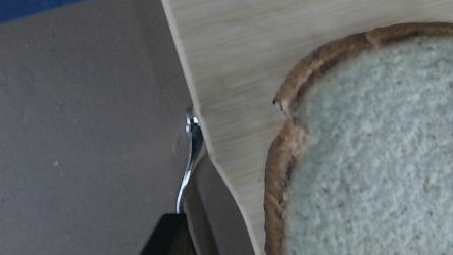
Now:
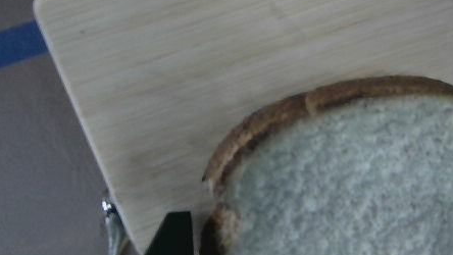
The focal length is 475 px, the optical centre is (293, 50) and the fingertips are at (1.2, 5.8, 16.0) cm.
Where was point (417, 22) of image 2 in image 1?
out of view
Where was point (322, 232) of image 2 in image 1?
[375, 152]
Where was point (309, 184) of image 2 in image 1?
[367, 109]
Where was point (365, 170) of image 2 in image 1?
[415, 101]
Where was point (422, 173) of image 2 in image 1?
out of view
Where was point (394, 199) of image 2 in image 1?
[437, 128]
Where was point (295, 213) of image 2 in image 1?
[354, 134]
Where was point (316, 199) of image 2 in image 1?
[372, 123]
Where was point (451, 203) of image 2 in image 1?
out of view
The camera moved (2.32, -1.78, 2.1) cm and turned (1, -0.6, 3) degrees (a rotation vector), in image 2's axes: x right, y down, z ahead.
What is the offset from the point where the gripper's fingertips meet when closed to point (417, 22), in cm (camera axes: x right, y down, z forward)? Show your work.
Same point in image 1: out of view, so can't triangulate
Estimated depth ≈ 14.9 cm
Right of the camera = (x - centre x) · depth / focal length = (417 - 293) · 14.9 / 475 = 3.9 cm
Down from the camera = (y - centre y) · depth / focal length = (22 - 50) · 14.9 / 475 = -0.9 cm
Offset = (right, down, depth) - fingertips = (3.9, -0.9, 14.9) - (1.2, 5.8, 16.0) = (2.7, -6.7, -1.1) cm
Between the fingers? no
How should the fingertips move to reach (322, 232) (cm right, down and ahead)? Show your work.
Same point in image 1: (375, 152)
Lens distortion: small
With the camera's turn undone = (375, 152) rotated by (-1, 0.6, -3) degrees = (386, 156)
Shift in y = 156 - 232 = -76 px
Pixels from centre = 156 - 50 = 106 px
Depth = (focal length · move down - pixels from centre · move ahead) / shift = (475 · (-1.78) - 106 · 2.1) / (-76) = (-845.5 - 222.6) / (-76) = -1068.1 / (-76) = 14.1 cm
Right of the camera = (x - centre x) · depth / focal length = (322 - 293) · 14.1 / 475 = 0.9 cm
Down from the camera = (y - centre y) · depth / focal length = (232 - 50) · 14.1 / 475 = 5.4 cm
Offset = (right, down, depth) - fingertips = (0.9, 5.4, 14.1) - (1.2, 5.8, 16.0) = (-0.3, -0.4, -1.9) cm
Between the fingers? yes
